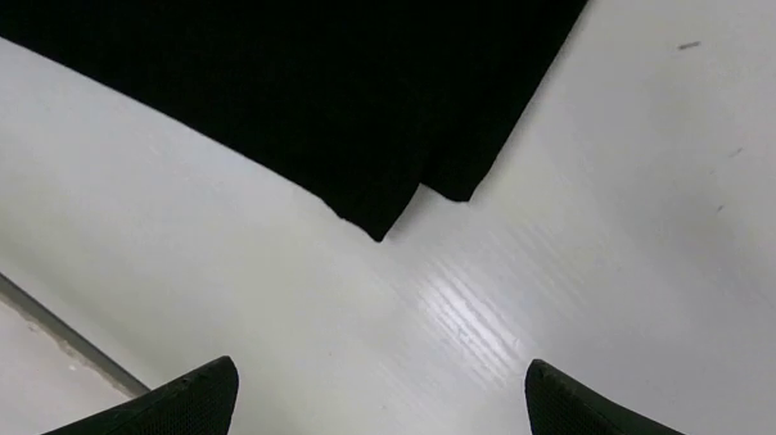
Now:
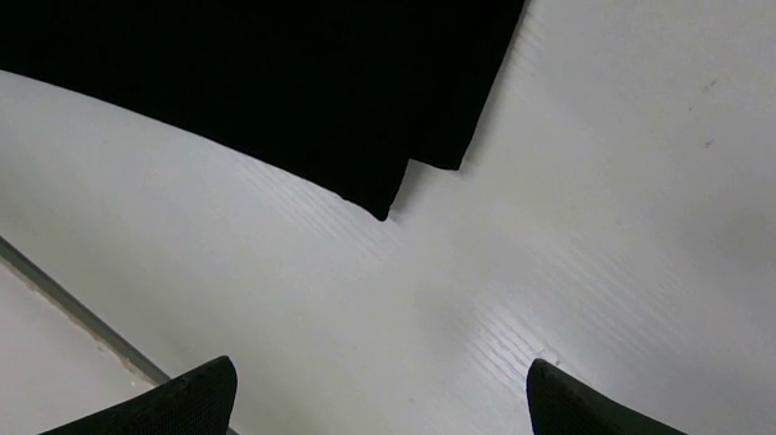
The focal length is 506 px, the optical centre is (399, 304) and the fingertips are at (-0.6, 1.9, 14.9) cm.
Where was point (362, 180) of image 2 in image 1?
[366, 197]
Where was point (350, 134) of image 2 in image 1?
[356, 147]
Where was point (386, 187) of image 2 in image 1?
[389, 209]
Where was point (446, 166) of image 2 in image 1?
[456, 196]
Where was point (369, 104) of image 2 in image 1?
[381, 118]
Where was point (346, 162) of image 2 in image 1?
[348, 177]
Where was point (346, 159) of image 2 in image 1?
[348, 174]
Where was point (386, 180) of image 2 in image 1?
[390, 201]
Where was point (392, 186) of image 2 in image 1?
[396, 209]
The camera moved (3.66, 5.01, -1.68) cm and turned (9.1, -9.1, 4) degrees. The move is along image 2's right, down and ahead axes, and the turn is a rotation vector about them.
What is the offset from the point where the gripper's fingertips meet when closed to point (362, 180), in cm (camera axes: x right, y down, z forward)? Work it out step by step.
Same point in image 1: (366, 197)
Lens distortion: small
With the camera's turn undone = (366, 197) rotated by (-9.1, 9.1, -4) degrees = (442, 279)
Disparity in y = 279 - 180 = 99 px
Pixels from centre = 279 - 304 = -25 px
Depth = (focal length * move down - pixels from centre * move ahead) / disparity = (506 * 5.01 - (-25) * (-1.68)) / 99 = (2535.06 - 42) / 99 = 2493.06 / 99 = 25.2 cm
Right of the camera = (x - centre x) * depth / focal length = (362 - 399) * 25.2 / 506 = -1.8 cm
Down from the camera = (y - centre y) * depth / focal length = (180 - 304) * 25.2 / 506 = -6.2 cm
Offset = (right, down, depth) - fingertips = (-1.8, -6.2, 25.2) - (-0.6, 1.9, 14.9) = (-1.2, -8.1, 10.3) cm
Is that point where the fingertips would close? no
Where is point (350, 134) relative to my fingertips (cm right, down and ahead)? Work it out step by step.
Same point in image 1: (356, 147)
Lens distortion: small
With the camera's turn undone = (356, 147) rotated by (-9.1, 9.1, -4) degrees = (429, 232)
Disparity in y = 232 - 134 = 98 px
Pixels from centre = 232 - 304 = -72 px
Depth = (focal length * move down - pixels from centre * move ahead) / disparity = (506 * 5.01 - (-72) * (-1.68)) / 98 = (2535.06 - 120.96) / 98 = 2414.1 / 98 = 24.6 cm
Right of the camera = (x - centre x) * depth / focal length = (350 - 399) * 24.6 / 506 = -2.4 cm
Down from the camera = (y - centre y) * depth / focal length = (134 - 304) * 24.6 / 506 = -8.3 cm
Offset = (right, down, depth) - fingertips = (-2.4, -8.3, 24.6) - (-0.6, 1.9, 14.9) = (-1.8, -10.2, 9.7) cm
Is that point where the fingertips would close? no
